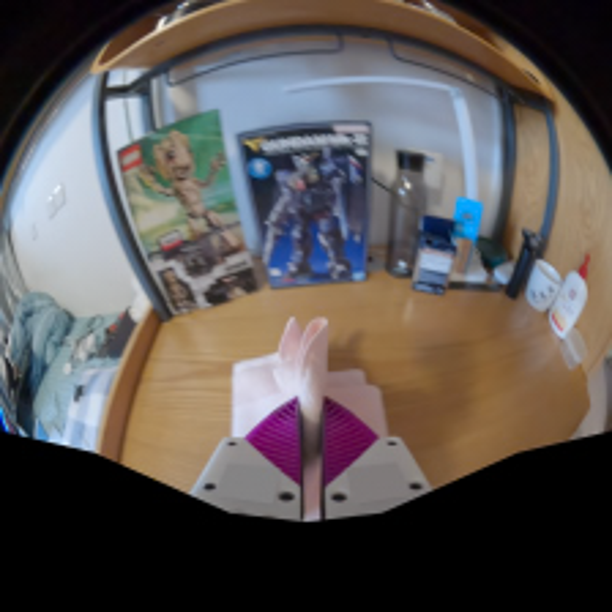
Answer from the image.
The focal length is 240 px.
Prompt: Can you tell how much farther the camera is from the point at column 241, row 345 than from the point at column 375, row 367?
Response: 2.2 inches.

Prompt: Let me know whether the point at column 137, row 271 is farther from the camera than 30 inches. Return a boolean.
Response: False

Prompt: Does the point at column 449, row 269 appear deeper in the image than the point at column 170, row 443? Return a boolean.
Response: True

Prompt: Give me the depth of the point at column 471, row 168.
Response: 12.9 inches.

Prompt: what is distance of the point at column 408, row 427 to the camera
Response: 10.2 inches.

